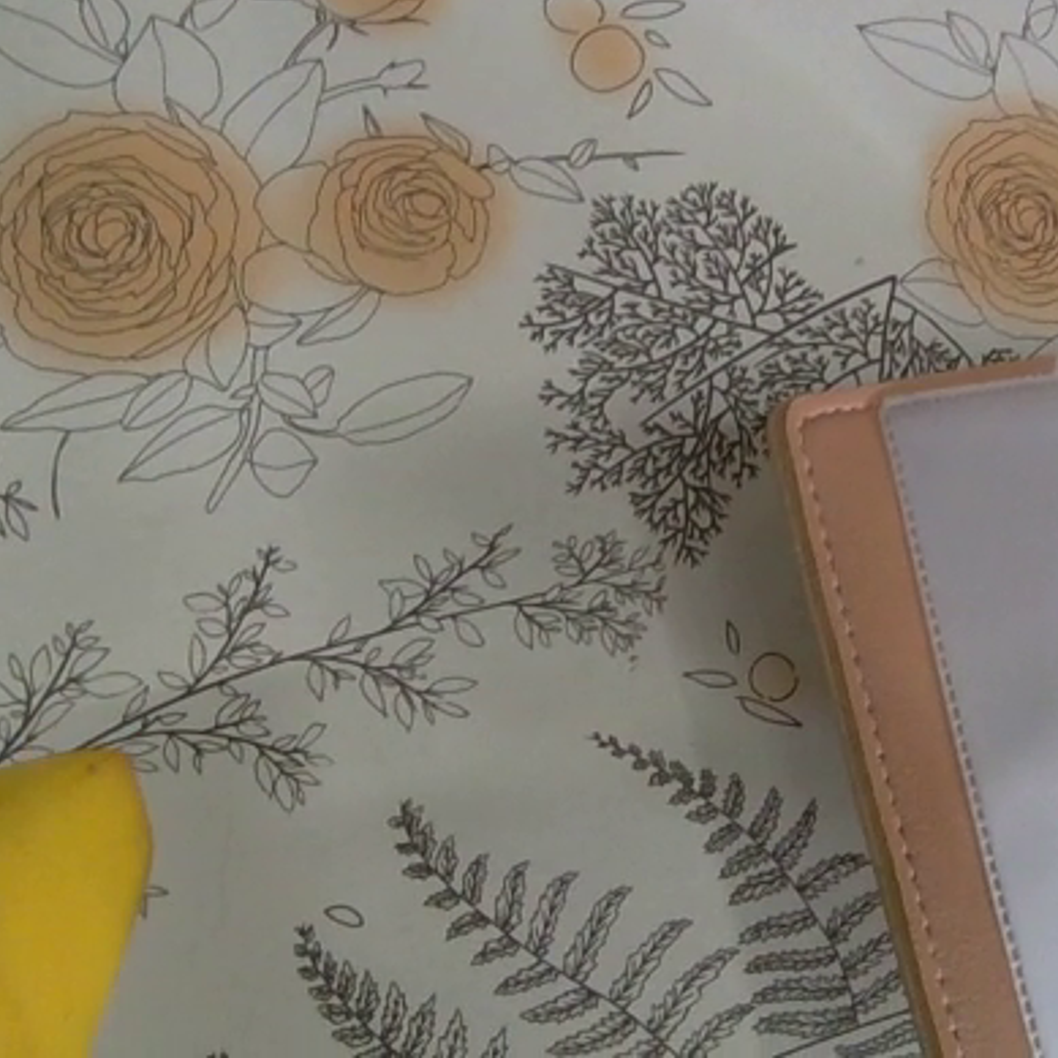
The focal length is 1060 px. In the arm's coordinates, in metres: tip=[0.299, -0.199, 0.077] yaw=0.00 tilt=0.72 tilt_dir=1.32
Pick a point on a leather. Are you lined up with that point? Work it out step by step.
Leather: pixel (947, 896)
Where the gripper would land if lowered straight down: (578, 747)
Offset right in the image ≈ 0.041 m
Offset up in the image ≈ -0.017 m
Image right, in the arm's axes = (cos(yaw), sin(yaw)) = (cos(0.00), sin(0.00)) = (1.000, 0.000)
Image up, in the arm's axes = (-sin(yaw), cos(yaw)) = (0.000, 1.000)
Move = offset right · image right + offset up · image up = 0.041 · (1.000, 0.000) + (-0.017) · (0.000, 1.000) = (0.041, -0.017) m
Goal = tip + move = (0.299, -0.199) + (0.041, -0.017) = (0.340, -0.216) m
Distance to move = √(0.041² + (-0.017)²) = 0.044 m
Lined up (within 0.02 m)? 0.044 ≥ 0.02, so no
